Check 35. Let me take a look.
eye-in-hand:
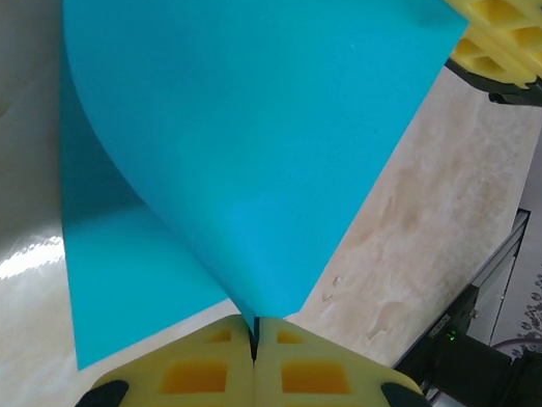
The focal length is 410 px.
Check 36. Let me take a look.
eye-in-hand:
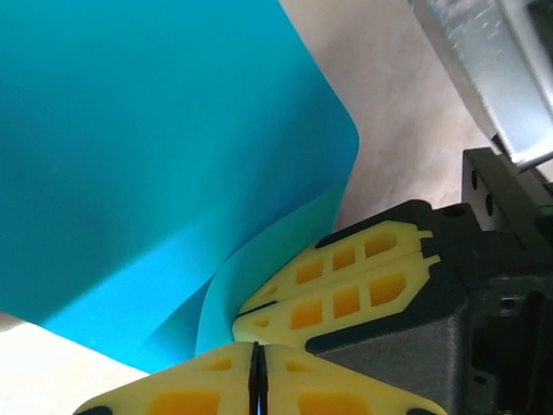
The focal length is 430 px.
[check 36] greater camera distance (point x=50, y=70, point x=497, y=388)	Point x=497, y=388.
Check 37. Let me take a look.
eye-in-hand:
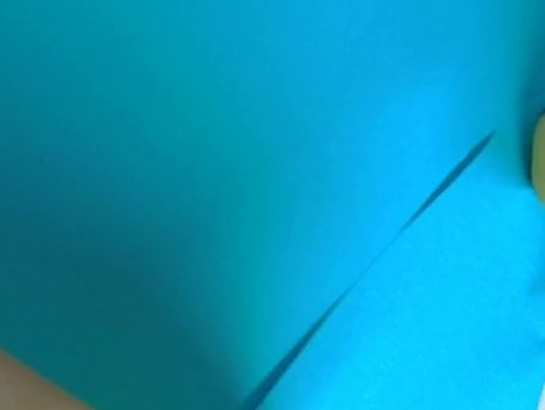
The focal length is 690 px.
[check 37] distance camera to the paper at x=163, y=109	0.080 metres.
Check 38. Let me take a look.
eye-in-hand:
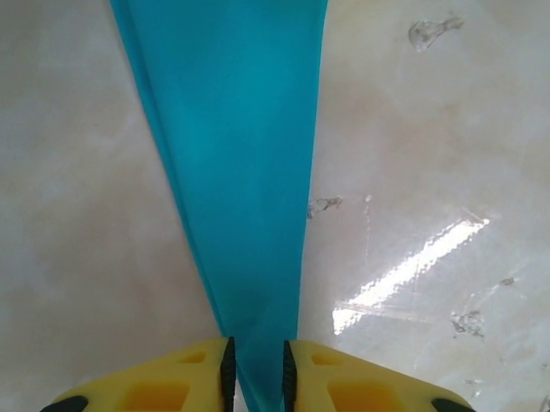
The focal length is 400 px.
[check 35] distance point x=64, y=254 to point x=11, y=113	0.040 metres.
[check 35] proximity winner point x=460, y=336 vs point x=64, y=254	Point x=64, y=254.
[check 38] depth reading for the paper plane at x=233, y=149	0.099 metres.
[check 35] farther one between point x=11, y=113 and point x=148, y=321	Point x=148, y=321.
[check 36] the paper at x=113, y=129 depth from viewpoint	0.094 metres.
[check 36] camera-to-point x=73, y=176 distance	0.091 metres.
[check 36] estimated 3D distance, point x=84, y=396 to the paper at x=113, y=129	0.070 metres.
